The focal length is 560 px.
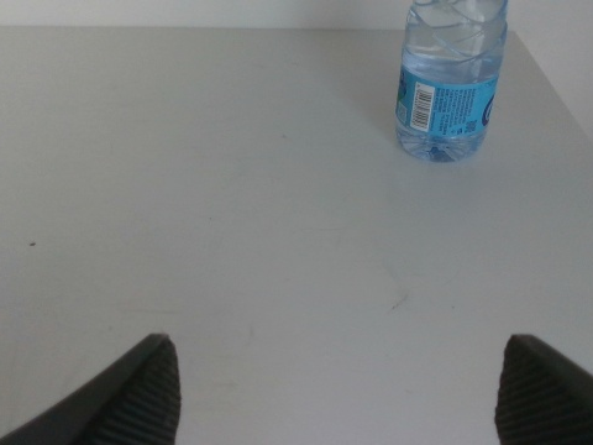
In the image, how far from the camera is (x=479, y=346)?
0.27m

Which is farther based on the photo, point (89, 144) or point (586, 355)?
point (89, 144)

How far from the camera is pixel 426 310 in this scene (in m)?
0.29

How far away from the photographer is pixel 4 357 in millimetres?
271

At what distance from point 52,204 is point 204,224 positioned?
10.1cm

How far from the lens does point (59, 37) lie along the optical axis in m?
0.57

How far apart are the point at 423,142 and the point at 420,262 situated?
0.346 ft

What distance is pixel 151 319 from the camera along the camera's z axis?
0.29m

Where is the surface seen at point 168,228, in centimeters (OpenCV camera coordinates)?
(-7.8, 0.3, 34.4)

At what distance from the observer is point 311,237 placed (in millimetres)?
335

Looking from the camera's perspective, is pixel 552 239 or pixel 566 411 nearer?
pixel 566 411

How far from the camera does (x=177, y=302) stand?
29.7cm

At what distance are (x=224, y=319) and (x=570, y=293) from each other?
18.4cm

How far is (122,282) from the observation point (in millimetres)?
308

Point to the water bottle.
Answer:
[449,80]

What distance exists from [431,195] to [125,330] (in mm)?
206

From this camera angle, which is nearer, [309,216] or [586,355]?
[586,355]

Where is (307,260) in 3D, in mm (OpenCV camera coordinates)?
(6, 22, 320)
